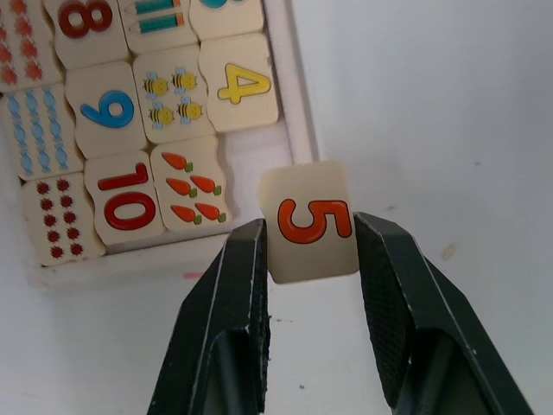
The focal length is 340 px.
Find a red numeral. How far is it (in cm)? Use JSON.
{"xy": [320, 207], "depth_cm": 9.9}
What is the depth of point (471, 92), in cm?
13.3
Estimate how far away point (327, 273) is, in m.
0.10
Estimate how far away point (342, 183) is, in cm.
10.0
